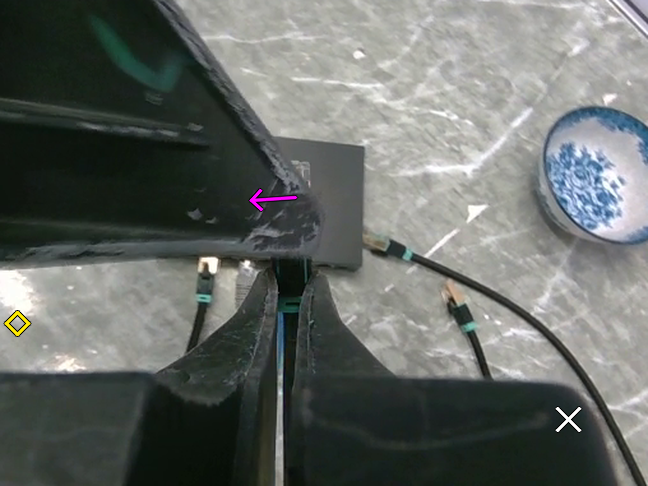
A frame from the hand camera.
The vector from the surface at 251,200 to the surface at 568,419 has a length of 3.1 inches.
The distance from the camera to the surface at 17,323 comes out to 14.0 inches.
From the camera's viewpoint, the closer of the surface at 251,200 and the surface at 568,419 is the surface at 568,419.
